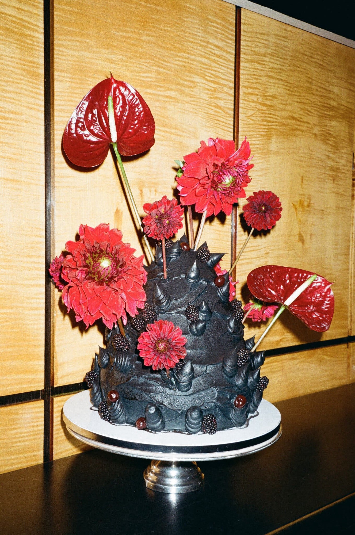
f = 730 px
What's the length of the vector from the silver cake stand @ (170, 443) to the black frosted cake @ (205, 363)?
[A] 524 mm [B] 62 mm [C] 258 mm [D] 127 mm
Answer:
D
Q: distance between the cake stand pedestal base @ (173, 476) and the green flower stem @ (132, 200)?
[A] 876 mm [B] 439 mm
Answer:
B
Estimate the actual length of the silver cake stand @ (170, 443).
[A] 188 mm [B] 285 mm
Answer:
B
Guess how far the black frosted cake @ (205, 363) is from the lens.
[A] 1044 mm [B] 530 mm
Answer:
A
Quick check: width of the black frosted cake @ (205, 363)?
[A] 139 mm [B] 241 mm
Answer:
B
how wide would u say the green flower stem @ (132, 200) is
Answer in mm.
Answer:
5 mm
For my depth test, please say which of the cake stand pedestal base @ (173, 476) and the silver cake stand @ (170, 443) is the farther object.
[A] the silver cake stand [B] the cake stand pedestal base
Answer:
B
